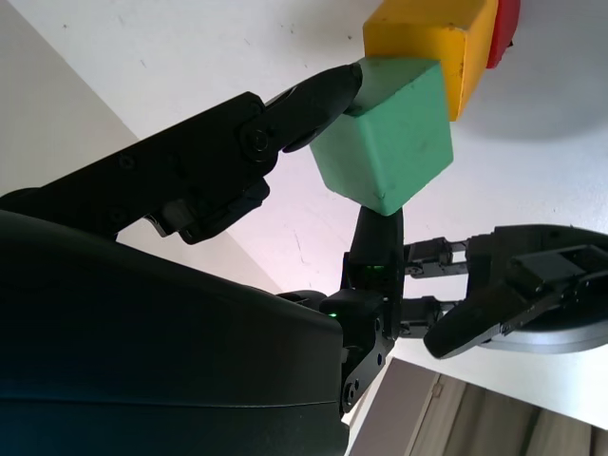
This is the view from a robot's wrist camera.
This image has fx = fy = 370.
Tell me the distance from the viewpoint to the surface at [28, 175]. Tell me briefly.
56.3 cm.
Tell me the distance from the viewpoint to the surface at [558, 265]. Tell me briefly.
17.6 cm.
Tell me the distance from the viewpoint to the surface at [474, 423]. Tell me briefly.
145.0 cm.
